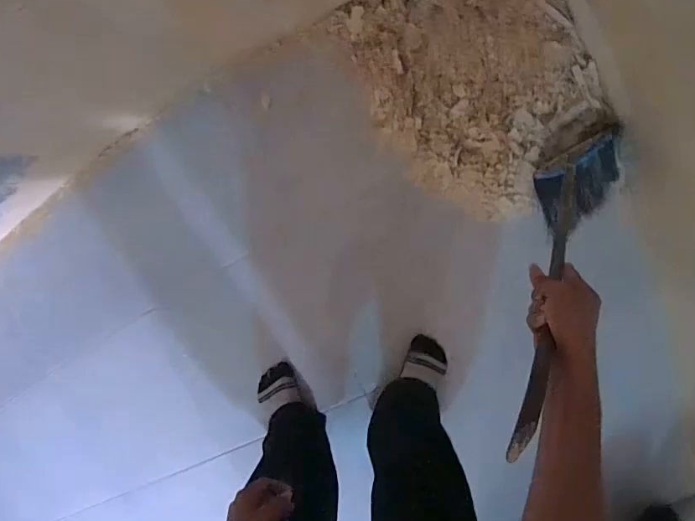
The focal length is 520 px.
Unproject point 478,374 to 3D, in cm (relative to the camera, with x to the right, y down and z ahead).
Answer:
(29.5, 25.6, 111.5)

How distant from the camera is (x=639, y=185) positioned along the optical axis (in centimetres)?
97.3

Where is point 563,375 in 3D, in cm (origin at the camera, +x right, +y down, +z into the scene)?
(19.9, 10.4, 43.6)

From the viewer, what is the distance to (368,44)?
1015mm

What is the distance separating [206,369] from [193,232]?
0.332 m

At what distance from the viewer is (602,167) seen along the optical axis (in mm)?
1011

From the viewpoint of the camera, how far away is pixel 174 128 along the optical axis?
1.129 m

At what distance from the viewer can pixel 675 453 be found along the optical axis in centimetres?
111.0

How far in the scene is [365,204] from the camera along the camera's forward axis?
1.100 m

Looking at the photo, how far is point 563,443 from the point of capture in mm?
410

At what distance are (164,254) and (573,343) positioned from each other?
1.006 m

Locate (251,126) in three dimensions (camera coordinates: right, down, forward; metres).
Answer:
(-0.216, -0.299, 1.102)

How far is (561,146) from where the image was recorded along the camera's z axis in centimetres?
98.1

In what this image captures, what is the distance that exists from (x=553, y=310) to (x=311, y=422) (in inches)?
31.99

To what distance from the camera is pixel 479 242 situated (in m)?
1.082

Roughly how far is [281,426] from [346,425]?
0.539 feet
